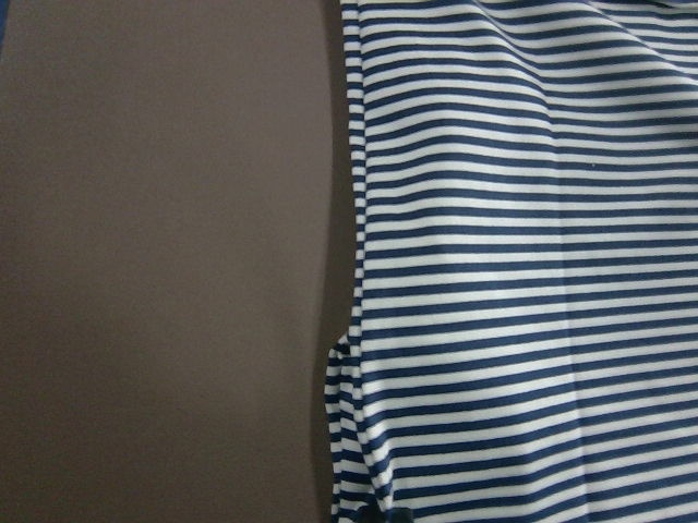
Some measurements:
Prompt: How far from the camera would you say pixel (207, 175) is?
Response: 182 mm

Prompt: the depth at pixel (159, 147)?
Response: 181 mm

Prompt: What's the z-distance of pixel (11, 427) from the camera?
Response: 155 mm

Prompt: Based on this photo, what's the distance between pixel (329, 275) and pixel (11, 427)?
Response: 111 mm

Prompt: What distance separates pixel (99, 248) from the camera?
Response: 170 mm

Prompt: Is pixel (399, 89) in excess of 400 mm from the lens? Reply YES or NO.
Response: NO

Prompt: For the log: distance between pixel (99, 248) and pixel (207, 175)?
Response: 44 mm

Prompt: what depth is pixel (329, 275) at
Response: 183 mm

